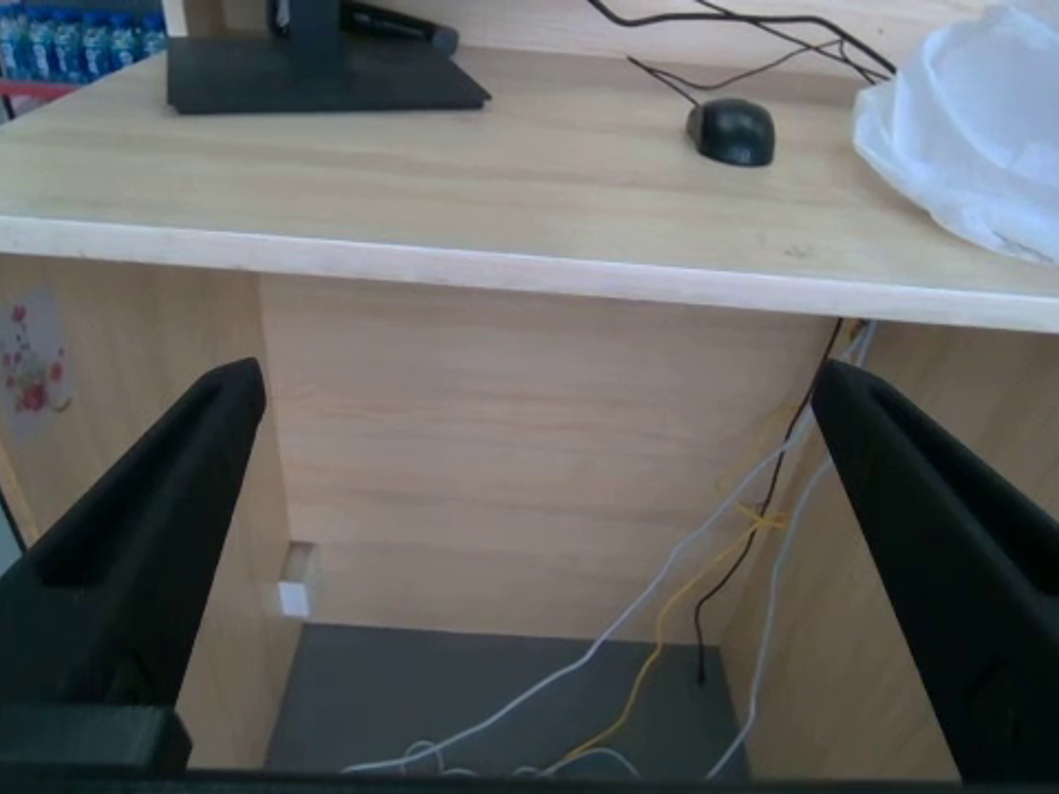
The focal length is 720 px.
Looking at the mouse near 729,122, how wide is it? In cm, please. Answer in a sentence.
The width across the mouse near 729,122 works out to 5.3 centimetres.
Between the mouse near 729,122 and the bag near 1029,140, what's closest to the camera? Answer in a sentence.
The mouse near 729,122 and the bag near 1029,140 differ in depth, and the closer of them is the bag.
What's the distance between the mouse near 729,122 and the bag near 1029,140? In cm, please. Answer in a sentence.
The mouse near 729,122 and the bag near 1029,140 sit about 16.8 centimetres from each other.
